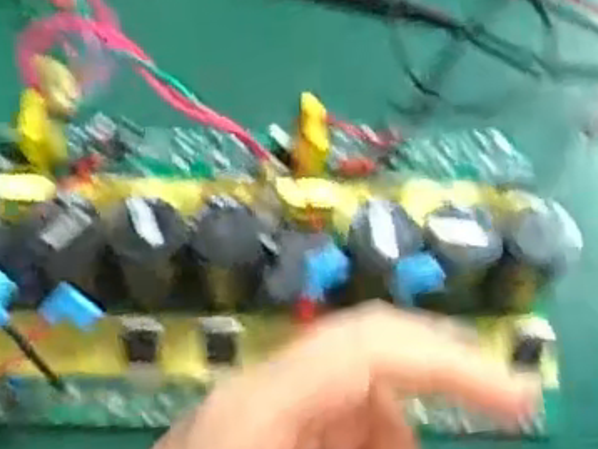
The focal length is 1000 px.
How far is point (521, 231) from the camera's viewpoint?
0.397 meters

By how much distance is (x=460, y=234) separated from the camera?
1.257 ft

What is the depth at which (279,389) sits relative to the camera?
26.4cm

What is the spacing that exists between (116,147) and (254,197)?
0.069m

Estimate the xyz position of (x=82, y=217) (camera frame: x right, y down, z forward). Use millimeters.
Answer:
(-84, -3, 383)

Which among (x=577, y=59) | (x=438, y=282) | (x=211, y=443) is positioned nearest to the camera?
(x=211, y=443)

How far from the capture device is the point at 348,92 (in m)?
0.467

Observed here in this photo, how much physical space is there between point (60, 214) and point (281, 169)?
0.098 metres

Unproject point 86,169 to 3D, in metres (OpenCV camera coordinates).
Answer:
(-0.094, -0.024, 0.435)

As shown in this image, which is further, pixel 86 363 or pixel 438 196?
pixel 438 196

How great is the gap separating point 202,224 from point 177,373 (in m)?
0.061

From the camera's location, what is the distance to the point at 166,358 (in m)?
0.393

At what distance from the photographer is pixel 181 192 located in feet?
1.443

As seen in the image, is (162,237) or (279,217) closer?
(162,237)

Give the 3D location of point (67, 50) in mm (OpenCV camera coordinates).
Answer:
(-106, -80, 455)

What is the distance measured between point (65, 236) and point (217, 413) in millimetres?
142

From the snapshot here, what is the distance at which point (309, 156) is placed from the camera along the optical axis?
0.429m

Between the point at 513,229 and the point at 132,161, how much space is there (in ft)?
0.554

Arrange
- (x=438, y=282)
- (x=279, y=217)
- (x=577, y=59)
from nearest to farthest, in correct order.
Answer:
(x=438, y=282) < (x=279, y=217) < (x=577, y=59)

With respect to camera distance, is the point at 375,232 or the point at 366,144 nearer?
the point at 375,232

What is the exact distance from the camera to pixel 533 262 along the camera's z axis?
403 mm

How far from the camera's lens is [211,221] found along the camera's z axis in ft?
1.261

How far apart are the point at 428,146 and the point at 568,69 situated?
3.36 inches
